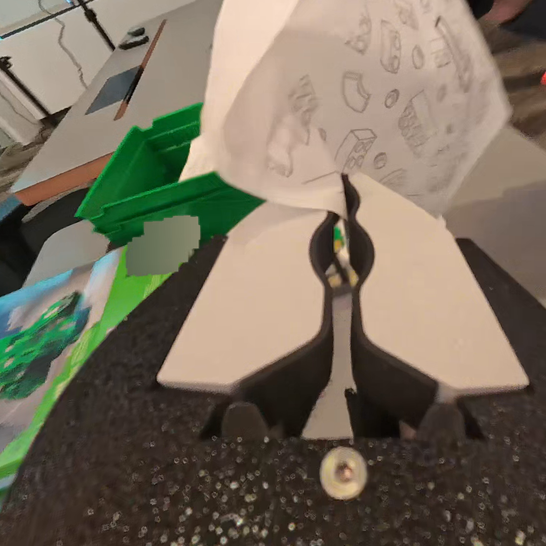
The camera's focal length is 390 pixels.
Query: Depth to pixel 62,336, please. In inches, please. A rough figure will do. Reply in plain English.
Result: Pixel 62,336 sits 17 in from the camera.
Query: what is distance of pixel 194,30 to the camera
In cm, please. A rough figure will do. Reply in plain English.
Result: From the lens, pixel 194,30 is about 109 cm away.
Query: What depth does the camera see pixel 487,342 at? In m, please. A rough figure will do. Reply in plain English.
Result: Pixel 487,342 is at a depth of 0.07 m.
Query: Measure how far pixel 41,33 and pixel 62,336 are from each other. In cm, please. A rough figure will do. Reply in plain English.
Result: Pixel 62,336 lies at a distance from pixel 41,33 of about 410 cm.
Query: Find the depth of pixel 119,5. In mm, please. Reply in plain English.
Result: The z-distance from the camera to pixel 119,5 is 3299 mm.
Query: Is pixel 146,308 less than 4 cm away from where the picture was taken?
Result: Nope.
